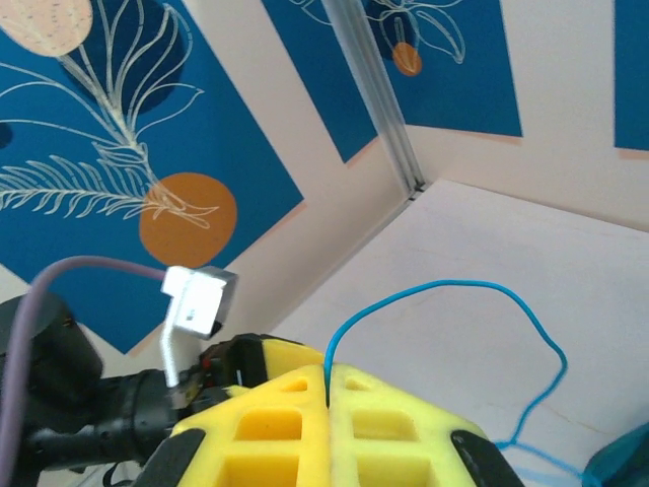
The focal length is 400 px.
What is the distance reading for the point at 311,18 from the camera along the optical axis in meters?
0.655

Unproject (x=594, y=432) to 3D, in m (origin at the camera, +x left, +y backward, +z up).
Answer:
(-0.282, -0.409, -0.196)

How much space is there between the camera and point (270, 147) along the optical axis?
68.6 cm

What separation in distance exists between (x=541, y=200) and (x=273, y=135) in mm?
461

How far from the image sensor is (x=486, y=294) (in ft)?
1.915

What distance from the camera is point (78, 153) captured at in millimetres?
535

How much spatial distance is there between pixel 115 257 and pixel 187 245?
0.108 metres

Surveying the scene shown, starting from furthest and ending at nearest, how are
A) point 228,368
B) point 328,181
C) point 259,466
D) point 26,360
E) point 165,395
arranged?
1. point 328,181
2. point 228,368
3. point 165,395
4. point 26,360
5. point 259,466

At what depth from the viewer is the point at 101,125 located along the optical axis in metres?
0.540

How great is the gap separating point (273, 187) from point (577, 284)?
493mm

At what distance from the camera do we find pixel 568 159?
0.565 m

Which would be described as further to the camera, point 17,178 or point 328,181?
point 328,181

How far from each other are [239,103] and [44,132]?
0.891 ft

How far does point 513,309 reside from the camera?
0.547 meters

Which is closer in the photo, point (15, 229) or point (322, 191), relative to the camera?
point (15, 229)

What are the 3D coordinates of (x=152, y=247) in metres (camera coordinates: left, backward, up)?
(0.268, -0.626, -0.006)

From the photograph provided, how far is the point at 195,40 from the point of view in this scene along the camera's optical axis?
57.1 centimetres

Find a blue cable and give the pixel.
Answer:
(447, 283)
